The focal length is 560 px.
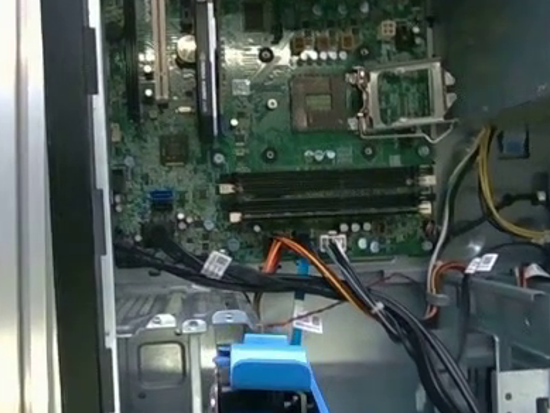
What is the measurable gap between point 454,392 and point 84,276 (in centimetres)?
23.4

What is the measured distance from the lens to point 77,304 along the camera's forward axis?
0.834 ft

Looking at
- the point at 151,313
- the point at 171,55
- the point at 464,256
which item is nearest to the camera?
the point at 151,313

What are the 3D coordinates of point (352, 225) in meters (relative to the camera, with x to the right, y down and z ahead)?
(0.057, 0.015, 0.427)

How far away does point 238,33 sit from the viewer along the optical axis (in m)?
0.430

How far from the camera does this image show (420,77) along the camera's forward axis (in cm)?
44.6

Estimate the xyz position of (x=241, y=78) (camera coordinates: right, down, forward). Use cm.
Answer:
(-2.6, -9.7, 42.9)

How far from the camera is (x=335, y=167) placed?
43.6cm

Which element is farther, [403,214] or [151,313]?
[403,214]

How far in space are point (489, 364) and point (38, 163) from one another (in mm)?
399

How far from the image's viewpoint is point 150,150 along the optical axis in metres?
0.417

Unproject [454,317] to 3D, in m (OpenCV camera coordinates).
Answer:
(0.126, 0.078, 0.403)

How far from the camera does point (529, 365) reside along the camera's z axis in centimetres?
32.2

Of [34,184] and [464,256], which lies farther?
[464,256]

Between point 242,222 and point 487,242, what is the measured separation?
0.638 feet

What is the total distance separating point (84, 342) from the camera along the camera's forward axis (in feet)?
0.835

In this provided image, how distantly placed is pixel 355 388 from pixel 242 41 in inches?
11.32

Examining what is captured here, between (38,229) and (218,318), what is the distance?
0.701 ft

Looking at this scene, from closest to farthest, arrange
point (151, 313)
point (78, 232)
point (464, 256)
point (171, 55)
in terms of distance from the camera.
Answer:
point (78, 232), point (151, 313), point (171, 55), point (464, 256)

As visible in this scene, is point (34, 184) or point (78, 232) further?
point (34, 184)

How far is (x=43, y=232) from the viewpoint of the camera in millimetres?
424

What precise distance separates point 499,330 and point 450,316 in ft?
0.184

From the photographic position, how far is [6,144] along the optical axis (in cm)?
42.2
